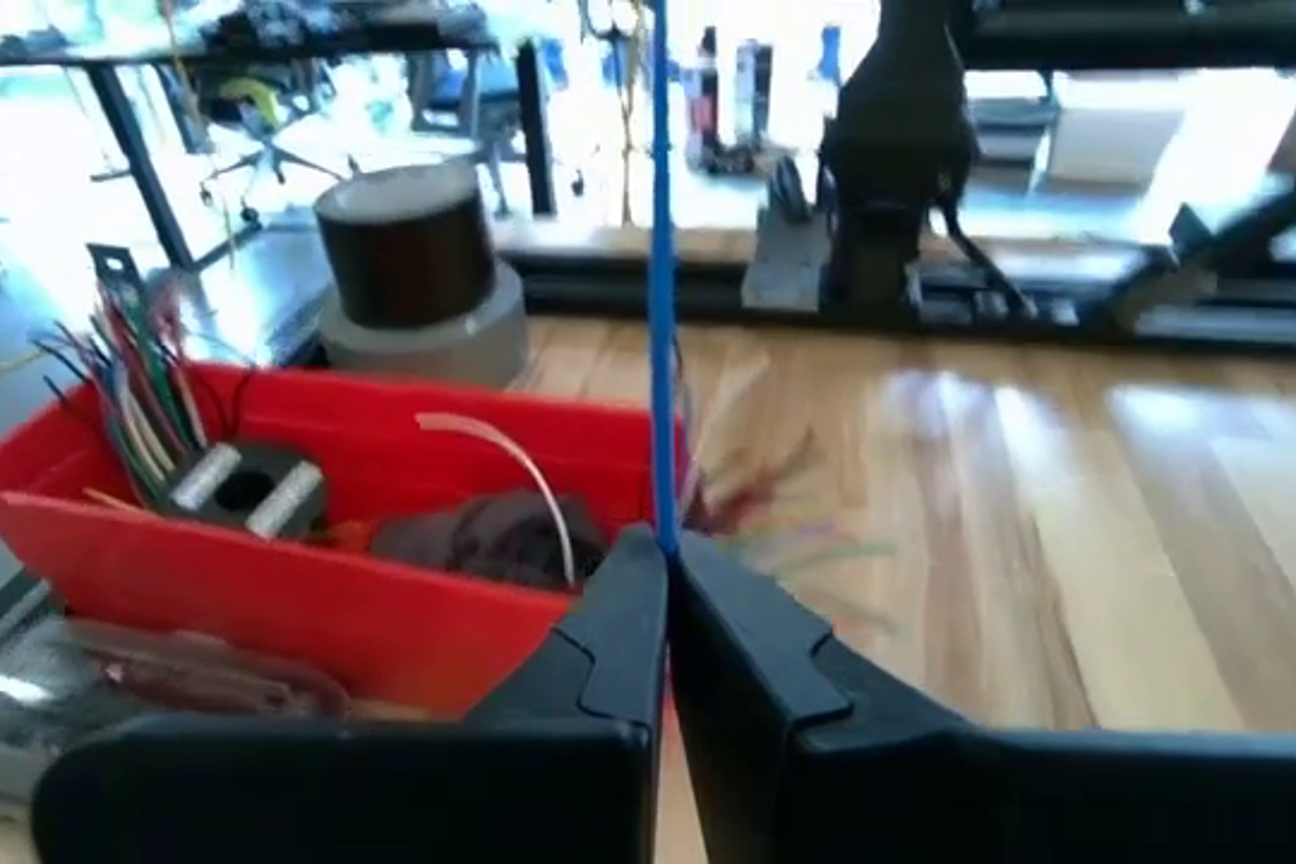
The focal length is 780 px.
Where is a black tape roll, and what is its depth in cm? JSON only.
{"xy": [402, 217], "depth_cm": 41.6}
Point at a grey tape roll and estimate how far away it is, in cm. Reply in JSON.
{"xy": [464, 349], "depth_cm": 44.2}
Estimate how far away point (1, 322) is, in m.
2.055
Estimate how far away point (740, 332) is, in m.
0.456
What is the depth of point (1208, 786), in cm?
3.3
